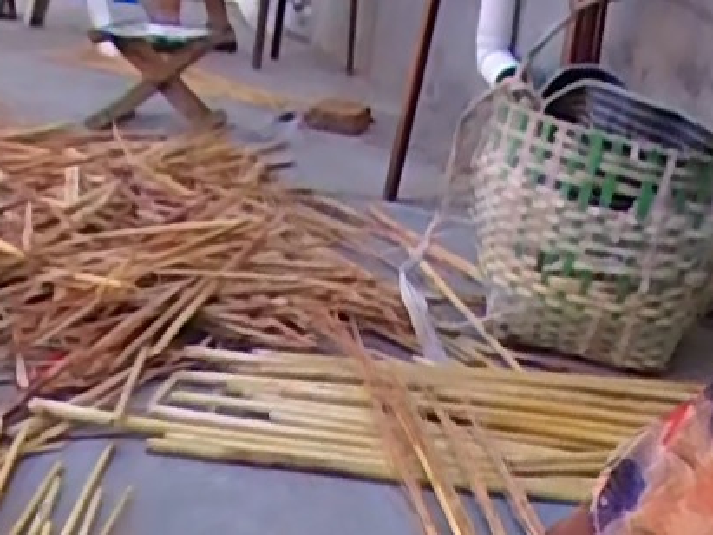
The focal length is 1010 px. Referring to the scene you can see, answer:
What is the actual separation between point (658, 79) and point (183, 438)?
1024 mm

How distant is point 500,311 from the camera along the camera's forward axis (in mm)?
1105

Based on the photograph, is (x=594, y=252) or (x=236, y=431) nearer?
(x=236, y=431)

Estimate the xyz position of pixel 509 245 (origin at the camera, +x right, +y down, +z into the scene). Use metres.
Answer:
(0.161, -0.023, 1.068)

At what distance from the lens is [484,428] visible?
873mm

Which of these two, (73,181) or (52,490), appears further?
(73,181)

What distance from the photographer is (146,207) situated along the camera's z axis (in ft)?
4.147

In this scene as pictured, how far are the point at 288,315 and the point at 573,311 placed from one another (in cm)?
29.8

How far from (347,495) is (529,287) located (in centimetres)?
38.3

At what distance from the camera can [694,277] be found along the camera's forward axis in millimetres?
1028

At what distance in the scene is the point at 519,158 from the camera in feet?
3.455

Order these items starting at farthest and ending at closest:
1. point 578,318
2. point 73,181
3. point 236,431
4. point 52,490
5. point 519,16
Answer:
1. point 519,16
2. point 73,181
3. point 578,318
4. point 236,431
5. point 52,490

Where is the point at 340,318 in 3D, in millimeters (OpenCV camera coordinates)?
(-16, 52, 1030)

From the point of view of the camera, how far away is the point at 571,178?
3.327 ft

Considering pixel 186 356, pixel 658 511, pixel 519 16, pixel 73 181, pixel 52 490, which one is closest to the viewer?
pixel 658 511

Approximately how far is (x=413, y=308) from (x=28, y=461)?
0.446 metres

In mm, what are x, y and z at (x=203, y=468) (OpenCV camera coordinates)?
(-117, 153, 777)

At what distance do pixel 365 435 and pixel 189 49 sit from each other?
1.413 m

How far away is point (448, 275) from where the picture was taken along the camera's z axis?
4.223ft

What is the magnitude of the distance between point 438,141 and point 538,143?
1180 millimetres

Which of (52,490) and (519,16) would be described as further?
(519,16)

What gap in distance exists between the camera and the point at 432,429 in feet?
2.802

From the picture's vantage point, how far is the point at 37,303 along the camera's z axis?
961 millimetres
